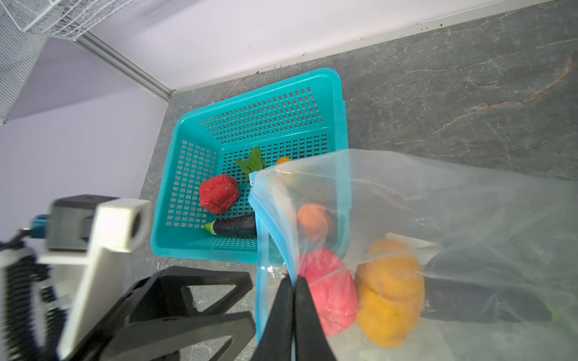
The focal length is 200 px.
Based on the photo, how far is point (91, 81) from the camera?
545 mm

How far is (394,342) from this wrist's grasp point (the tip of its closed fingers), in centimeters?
19.8

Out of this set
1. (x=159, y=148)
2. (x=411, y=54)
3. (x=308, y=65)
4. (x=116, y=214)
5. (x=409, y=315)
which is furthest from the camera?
(x=159, y=148)

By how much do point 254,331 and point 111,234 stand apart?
108mm

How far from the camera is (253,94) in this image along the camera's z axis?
1.161ft

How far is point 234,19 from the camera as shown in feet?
1.449

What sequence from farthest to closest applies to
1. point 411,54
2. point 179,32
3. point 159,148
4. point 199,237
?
point 159,148, point 179,32, point 199,237, point 411,54

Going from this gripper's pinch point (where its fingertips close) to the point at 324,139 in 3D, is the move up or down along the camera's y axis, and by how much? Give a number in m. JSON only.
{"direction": "up", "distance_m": 0.113}

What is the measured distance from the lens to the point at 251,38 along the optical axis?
1.578 ft

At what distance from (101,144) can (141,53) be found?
26.4 cm

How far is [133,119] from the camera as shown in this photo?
628 millimetres

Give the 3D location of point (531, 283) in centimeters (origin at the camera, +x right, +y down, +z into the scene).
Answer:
(25.4, 10.9, 21.4)

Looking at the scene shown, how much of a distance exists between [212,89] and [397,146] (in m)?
0.516

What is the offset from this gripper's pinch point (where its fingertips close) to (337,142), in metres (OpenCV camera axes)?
(0.059, -0.088, 0.167)

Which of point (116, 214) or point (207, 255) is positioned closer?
point (116, 214)

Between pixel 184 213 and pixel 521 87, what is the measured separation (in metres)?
0.584

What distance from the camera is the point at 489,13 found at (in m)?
0.335

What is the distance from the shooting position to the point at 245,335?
13.8cm

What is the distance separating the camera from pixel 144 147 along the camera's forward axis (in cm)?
65.0

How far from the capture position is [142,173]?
2.103 feet

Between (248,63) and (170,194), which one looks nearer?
(170,194)

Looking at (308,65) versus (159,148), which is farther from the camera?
(159,148)

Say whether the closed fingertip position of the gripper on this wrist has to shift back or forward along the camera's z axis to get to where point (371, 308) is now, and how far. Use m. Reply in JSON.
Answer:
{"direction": "forward", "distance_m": 0.117}

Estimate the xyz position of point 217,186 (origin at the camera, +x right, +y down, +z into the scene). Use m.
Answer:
(-0.148, 0.025, 0.398)

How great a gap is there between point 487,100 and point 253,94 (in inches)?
14.18

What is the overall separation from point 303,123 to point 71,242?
33.8cm

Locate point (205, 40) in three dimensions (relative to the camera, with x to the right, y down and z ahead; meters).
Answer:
(-0.217, -0.311, 0.505)
